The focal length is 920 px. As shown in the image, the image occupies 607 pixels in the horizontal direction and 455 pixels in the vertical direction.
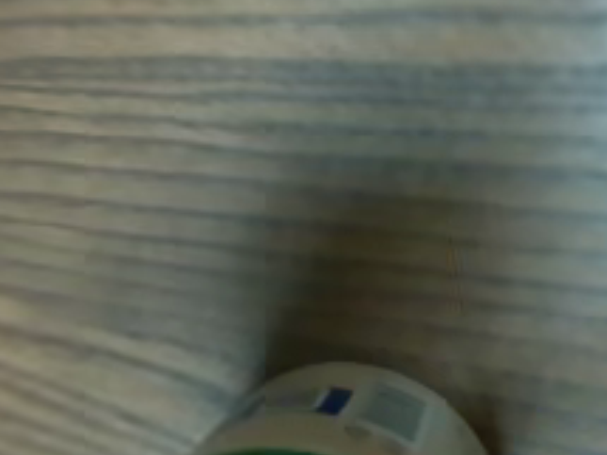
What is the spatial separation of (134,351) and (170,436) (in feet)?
0.074

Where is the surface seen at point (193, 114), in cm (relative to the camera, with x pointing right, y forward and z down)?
(-2.5, 21.0, -2.5)

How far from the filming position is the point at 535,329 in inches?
7.80

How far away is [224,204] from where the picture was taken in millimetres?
210

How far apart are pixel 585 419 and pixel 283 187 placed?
3.25 inches

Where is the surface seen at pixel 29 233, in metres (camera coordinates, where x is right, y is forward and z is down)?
(-0.068, 0.223, 0.002)

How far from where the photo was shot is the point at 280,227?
0.208 m

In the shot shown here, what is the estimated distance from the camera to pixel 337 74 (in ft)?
0.662

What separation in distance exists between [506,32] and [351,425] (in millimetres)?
88

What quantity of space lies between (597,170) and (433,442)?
6.6 cm

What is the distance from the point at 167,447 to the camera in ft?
0.724

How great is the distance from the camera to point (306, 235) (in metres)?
0.207

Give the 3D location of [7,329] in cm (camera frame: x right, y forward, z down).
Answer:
(-7.5, 22.7, 2.6)

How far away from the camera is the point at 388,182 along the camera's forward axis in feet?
0.662

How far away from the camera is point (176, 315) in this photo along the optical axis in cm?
21.6

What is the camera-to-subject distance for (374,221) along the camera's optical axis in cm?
20.3
